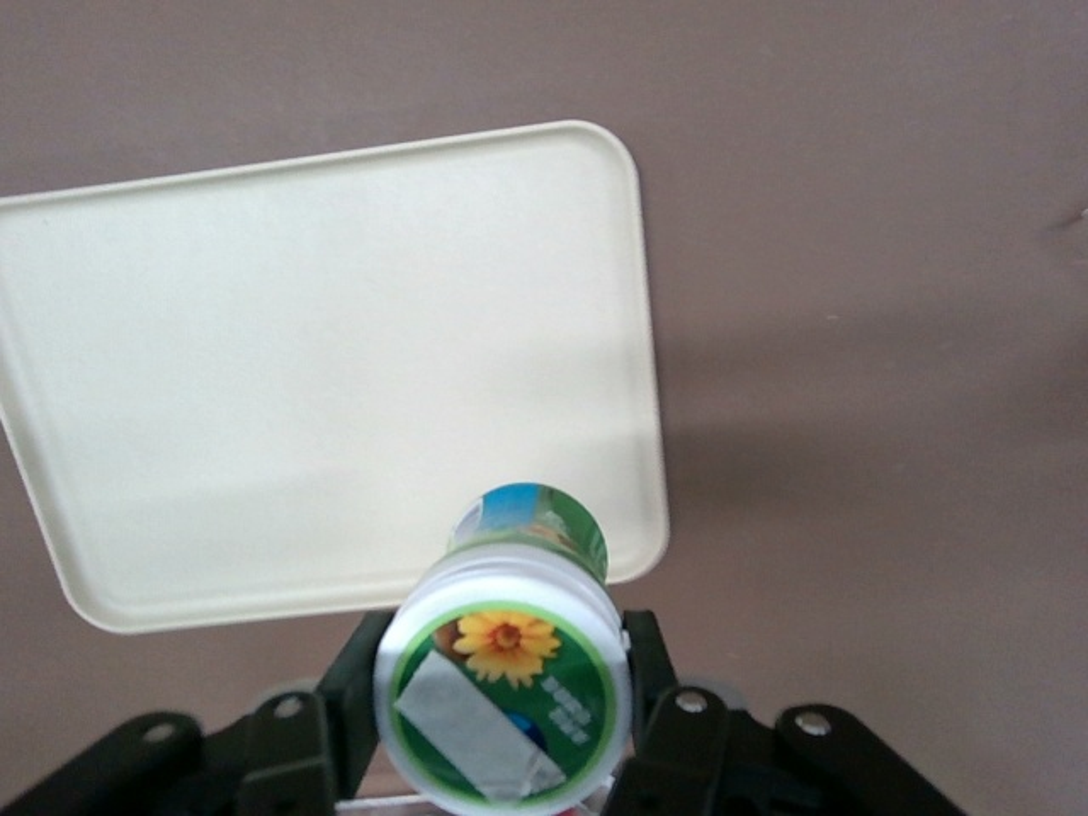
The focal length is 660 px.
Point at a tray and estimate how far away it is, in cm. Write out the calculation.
Position in the image: (274, 366)
Endpoints: (304, 158), (353, 609)
Apparent size = √((353 - 304)² + (609 - 158)²) = 454 px
Actual size ≈ 27.2 cm
Depth = focal length · actual size / apparent size = 660 · 27.2 / 454 = 39.5 cm
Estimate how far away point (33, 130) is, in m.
0.35
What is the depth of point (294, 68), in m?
0.34
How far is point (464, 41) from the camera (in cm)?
33.7
